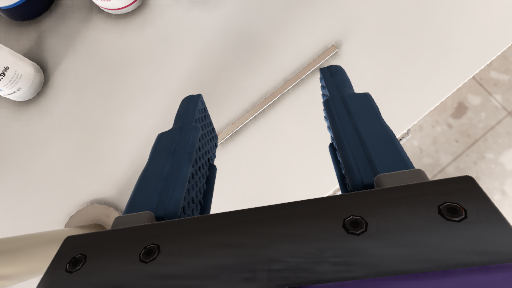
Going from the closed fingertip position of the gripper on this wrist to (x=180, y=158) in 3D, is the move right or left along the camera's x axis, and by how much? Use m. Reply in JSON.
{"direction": "left", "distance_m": 0.031}

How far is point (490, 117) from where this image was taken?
1308mm

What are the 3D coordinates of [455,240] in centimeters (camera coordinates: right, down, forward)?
(3.4, 1.7, 5.3)

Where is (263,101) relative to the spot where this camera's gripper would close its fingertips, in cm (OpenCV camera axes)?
(0.7, -4.3, 29.7)

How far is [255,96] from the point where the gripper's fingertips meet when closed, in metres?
0.309

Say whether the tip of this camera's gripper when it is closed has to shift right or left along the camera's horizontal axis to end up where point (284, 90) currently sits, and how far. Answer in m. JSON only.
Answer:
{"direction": "right", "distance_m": 0.037}

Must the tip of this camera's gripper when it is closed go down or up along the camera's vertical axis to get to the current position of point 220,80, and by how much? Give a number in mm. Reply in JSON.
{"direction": "up", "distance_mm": 77}

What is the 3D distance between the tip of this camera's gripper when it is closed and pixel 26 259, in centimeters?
28.6

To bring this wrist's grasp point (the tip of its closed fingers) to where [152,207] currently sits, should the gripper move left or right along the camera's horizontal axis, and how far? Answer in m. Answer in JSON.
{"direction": "left", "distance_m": 0.035}

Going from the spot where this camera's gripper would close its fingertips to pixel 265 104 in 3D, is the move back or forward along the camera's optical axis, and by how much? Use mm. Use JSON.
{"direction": "forward", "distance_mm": 296}

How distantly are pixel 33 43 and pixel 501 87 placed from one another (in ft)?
5.394

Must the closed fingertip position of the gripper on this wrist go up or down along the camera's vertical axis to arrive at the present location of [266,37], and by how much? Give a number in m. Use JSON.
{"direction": "up", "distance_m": 0.144}

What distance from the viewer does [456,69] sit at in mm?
444

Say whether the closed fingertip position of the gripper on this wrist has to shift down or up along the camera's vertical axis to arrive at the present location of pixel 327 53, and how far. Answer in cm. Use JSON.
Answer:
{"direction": "up", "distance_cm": 11.5}

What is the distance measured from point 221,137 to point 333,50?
0.209 metres

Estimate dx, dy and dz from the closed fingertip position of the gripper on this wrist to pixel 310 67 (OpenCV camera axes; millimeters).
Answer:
(76, -94, 300)

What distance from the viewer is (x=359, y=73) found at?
453 mm

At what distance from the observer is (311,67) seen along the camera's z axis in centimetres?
45.3

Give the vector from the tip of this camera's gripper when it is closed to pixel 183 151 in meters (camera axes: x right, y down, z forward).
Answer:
(-0.031, 0.022, -0.040)
